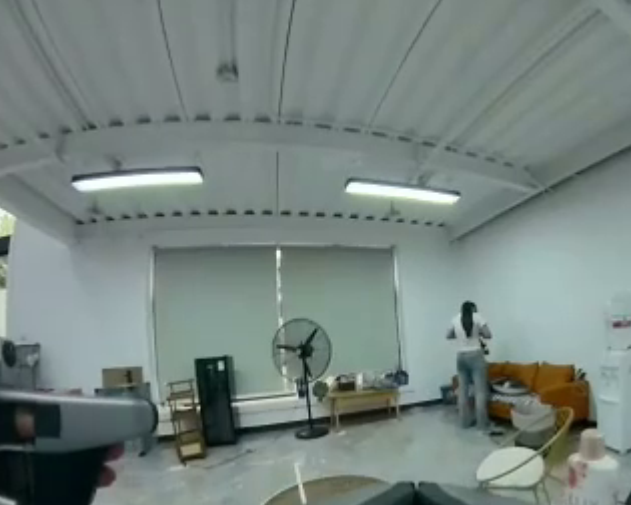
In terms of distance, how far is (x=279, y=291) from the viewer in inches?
169.27

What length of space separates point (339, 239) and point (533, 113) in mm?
3010

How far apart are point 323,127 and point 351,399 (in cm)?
305.3

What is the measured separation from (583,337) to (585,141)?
77.32 inches

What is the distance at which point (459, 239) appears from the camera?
452.8 centimetres

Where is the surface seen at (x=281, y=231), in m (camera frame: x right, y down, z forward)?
(-0.479, -0.297, 4.502)

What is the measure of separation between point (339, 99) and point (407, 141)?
75.6cm

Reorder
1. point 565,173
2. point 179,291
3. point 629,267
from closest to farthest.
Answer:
point 629,267 → point 565,173 → point 179,291

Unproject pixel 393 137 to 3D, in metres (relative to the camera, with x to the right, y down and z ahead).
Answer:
(0.636, -1.042, 2.652)

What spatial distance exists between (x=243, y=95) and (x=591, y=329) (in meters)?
3.58

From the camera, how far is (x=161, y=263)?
4.33 metres

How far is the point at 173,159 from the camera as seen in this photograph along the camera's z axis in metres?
3.00

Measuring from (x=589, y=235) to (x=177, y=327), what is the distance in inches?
196.70

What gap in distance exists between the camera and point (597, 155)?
198.6 cm

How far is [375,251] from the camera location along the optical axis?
460.3 cm

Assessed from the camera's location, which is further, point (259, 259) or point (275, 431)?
point (259, 259)

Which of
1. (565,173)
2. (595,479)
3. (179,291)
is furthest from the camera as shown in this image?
(179,291)

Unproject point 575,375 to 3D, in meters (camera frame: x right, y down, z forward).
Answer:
(2.512, 1.111, 2.015)

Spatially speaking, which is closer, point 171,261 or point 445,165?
point 445,165

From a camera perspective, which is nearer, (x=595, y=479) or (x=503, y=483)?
(x=595, y=479)

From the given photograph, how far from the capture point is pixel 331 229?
4.57 meters

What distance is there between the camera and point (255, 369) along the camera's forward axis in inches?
154.33

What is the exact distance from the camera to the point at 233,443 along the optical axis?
3088 millimetres
